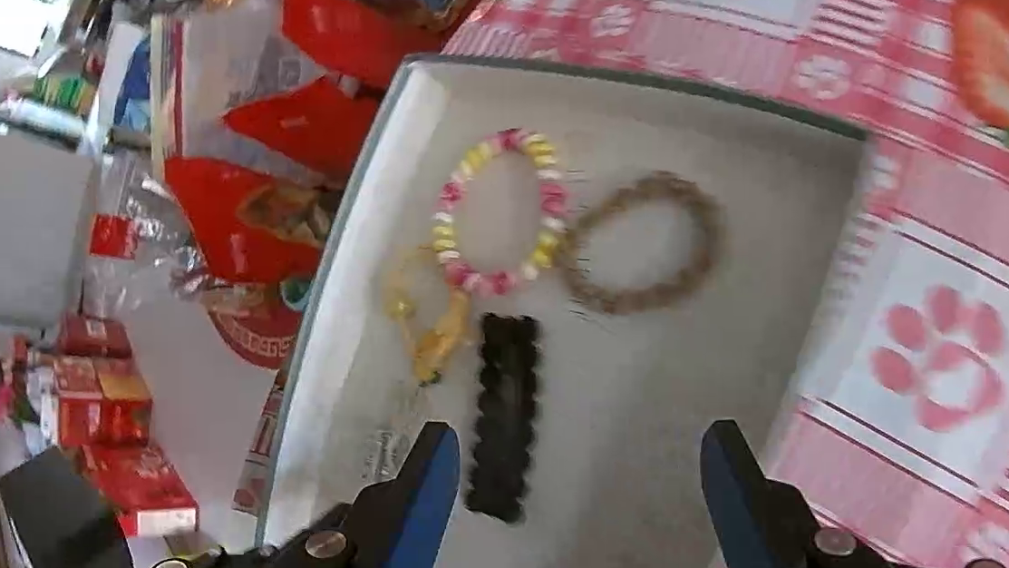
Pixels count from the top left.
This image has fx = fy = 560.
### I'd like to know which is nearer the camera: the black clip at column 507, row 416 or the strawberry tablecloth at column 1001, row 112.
strawberry tablecloth

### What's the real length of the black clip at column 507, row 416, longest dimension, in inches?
3.2

